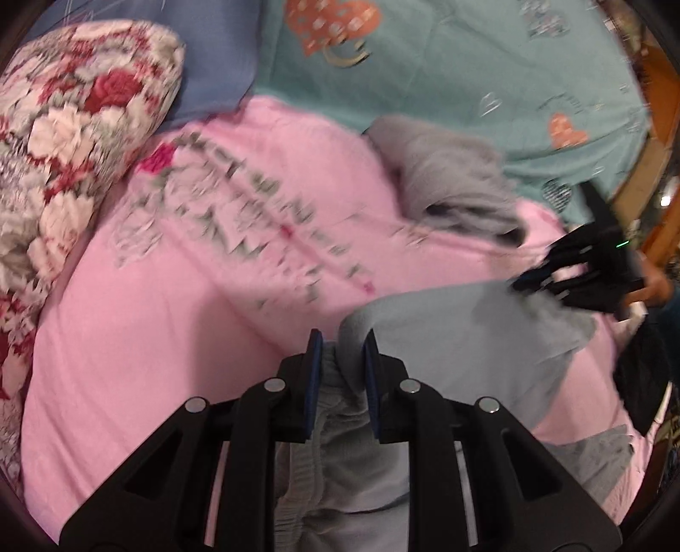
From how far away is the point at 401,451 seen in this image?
0.464ft

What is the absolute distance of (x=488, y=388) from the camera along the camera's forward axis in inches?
7.05

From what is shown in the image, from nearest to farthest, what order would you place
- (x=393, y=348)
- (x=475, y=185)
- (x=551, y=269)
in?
(x=393, y=348), (x=551, y=269), (x=475, y=185)

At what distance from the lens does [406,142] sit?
291 millimetres

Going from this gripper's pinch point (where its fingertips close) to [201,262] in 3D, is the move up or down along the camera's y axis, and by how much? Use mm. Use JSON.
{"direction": "up", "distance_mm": 42}

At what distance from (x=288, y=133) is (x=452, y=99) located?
31.3 centimetres

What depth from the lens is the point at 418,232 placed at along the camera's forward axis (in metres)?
0.282

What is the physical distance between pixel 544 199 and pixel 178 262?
0.831 metres

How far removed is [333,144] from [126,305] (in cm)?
31.7

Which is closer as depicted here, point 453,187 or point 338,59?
point 453,187

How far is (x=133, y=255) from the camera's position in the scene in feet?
0.560

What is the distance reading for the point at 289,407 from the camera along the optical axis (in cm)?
6.9

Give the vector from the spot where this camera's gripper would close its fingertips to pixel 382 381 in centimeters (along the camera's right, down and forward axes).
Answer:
(1.4, 0.2, -5.0)

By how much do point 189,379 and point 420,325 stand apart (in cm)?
16.3

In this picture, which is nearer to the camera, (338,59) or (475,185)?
(475,185)

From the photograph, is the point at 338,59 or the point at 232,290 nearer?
the point at 232,290

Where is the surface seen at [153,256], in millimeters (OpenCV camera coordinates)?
(-156, -12, 178)

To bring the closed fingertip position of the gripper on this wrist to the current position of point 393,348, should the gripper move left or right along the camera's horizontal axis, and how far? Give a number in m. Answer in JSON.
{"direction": "right", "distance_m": 0.034}

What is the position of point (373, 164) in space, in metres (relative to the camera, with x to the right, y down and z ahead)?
(0.046, -0.146, 0.339)

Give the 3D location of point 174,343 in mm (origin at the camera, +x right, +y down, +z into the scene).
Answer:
(-114, 51, 150)

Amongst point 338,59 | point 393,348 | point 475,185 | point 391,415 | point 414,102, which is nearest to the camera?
point 391,415

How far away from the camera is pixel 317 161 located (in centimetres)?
30.6

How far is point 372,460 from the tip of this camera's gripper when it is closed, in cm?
9.5

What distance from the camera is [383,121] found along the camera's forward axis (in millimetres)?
355

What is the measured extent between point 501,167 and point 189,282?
467mm

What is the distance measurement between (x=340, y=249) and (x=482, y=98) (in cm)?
42.9

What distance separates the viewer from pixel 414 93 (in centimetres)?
37.2
